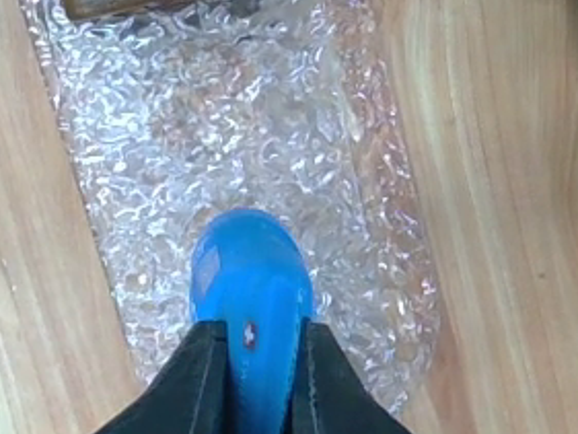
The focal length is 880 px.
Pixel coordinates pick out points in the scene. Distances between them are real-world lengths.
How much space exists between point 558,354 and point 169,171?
184 mm

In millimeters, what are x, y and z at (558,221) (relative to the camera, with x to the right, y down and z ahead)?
(102, 2, 339)

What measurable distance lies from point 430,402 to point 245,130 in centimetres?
15.2

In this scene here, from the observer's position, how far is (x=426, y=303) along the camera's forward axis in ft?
1.113

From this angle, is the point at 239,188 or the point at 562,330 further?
the point at 562,330

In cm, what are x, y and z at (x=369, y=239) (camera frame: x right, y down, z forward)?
(3.0, 0.9, 33.2)

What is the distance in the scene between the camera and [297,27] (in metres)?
0.250

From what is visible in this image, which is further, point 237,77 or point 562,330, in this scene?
point 562,330

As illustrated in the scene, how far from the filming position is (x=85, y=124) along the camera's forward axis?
24.0cm

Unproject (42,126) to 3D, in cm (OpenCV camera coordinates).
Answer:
(-8.9, -3.2, 31.4)

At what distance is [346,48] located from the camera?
31.9 centimetres

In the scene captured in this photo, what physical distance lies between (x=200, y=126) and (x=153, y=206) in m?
0.026

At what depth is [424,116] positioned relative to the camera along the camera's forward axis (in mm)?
327

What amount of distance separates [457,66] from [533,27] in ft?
0.102

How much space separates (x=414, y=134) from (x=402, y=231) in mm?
36

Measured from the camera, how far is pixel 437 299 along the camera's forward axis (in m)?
0.340

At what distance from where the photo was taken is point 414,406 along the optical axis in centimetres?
34.7

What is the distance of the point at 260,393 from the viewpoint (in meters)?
0.110

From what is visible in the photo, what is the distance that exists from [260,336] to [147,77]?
5.68 inches

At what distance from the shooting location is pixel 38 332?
0.327 meters
